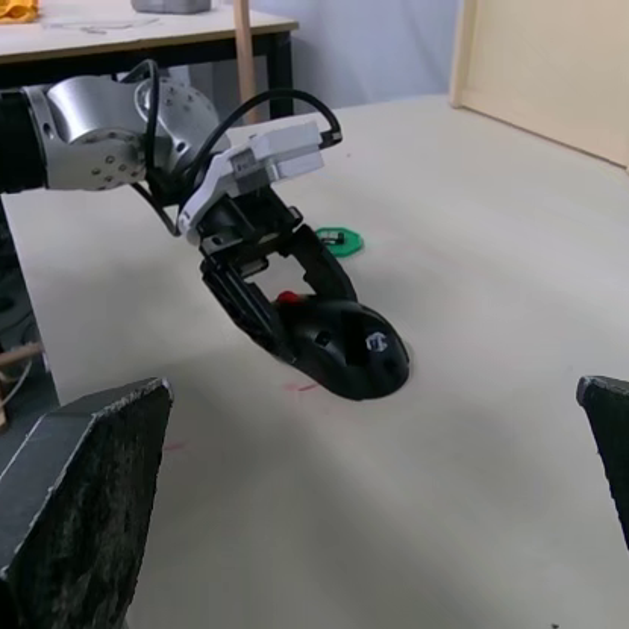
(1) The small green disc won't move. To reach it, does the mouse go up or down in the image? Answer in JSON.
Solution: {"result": "up"}
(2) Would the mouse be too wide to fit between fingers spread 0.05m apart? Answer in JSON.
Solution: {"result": true}
